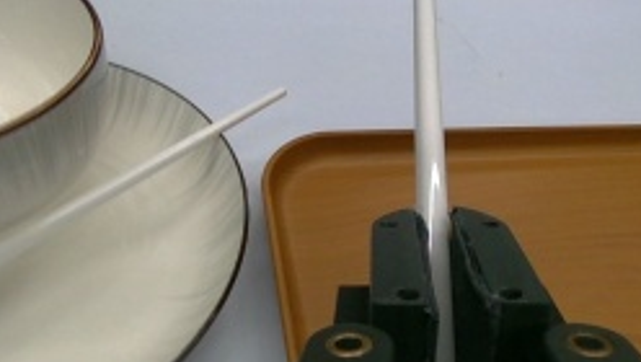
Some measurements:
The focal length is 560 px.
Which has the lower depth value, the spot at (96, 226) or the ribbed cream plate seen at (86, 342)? ribbed cream plate seen at (86, 342)
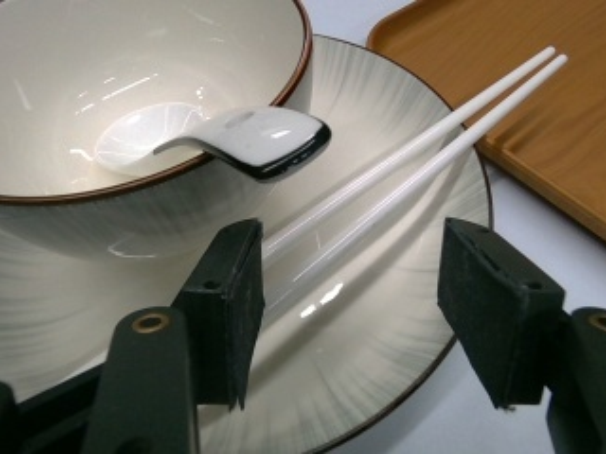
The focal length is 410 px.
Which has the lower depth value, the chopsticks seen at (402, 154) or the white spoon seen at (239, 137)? white spoon
